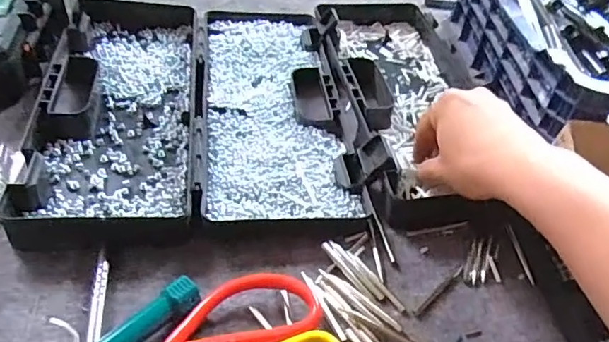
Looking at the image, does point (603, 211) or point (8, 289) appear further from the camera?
point (8, 289)

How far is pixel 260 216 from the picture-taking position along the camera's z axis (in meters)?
0.413

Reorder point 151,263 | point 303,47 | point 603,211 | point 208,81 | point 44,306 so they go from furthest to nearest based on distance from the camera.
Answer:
point 303,47, point 208,81, point 151,263, point 44,306, point 603,211

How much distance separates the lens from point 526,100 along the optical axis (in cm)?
47.6

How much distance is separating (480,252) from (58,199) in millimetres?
338

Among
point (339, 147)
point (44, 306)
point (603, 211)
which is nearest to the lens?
point (603, 211)

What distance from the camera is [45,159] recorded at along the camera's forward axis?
438mm

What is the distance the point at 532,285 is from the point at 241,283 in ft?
0.730

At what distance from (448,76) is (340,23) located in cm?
15.3

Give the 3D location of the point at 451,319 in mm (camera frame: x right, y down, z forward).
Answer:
(105, 107, 374)

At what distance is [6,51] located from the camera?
0.482 metres

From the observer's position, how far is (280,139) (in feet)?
1.609

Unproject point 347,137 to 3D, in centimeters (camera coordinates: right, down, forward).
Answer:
(4.0, -3.1, 49.1)

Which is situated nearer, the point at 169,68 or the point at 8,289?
the point at 8,289

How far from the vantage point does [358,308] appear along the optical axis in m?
0.371

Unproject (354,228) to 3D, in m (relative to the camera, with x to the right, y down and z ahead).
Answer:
(0.040, 0.046, 0.425)

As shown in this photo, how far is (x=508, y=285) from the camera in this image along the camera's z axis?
39.8 centimetres

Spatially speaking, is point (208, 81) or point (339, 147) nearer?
point (339, 147)

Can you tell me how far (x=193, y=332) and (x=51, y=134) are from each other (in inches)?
9.22

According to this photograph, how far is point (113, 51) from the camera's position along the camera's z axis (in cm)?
57.1

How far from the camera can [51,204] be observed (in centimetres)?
40.9

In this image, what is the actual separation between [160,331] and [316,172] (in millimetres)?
185

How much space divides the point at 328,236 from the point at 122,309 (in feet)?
0.531
